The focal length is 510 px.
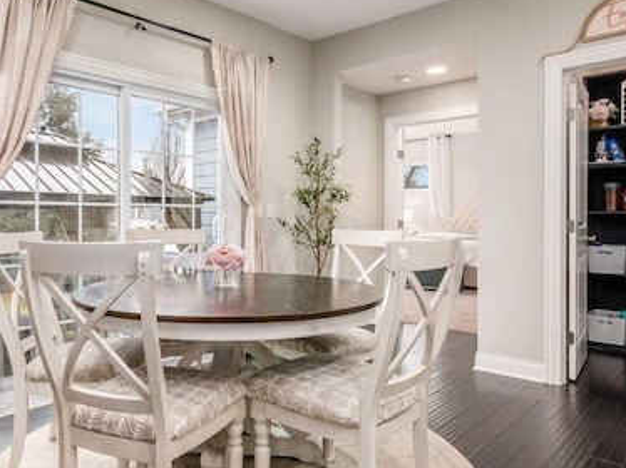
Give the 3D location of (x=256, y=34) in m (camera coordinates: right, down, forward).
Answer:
(-0.49, -1.72, 4.33)

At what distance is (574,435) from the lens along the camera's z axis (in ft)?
9.23

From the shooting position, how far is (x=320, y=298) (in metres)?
2.09

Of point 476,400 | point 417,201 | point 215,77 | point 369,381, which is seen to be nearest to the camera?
point 369,381

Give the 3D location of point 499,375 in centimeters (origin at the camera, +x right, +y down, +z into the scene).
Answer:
(128, 99, 382)

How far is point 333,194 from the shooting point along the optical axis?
4738 millimetres

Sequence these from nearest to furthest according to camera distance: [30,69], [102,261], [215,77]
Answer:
[102,261] < [30,69] < [215,77]

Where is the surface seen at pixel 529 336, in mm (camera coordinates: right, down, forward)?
(1463, 700, 3759)

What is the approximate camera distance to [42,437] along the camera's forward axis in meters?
2.47

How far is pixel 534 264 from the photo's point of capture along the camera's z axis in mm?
3715

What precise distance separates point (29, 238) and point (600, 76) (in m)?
4.91

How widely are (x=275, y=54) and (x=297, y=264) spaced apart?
6.35 ft

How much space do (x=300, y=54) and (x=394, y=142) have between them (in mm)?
1604

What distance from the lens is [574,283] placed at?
12.3 ft

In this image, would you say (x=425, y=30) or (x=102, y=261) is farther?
(x=425, y=30)

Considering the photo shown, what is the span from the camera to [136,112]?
3.50m

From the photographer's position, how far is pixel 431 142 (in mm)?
8971

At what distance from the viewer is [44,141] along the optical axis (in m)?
2.95

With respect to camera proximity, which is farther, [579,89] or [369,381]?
[579,89]

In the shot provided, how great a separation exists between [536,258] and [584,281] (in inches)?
27.4

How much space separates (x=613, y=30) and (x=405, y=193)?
5.92 m

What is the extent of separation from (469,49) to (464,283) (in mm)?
4346

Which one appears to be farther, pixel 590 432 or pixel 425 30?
pixel 425 30
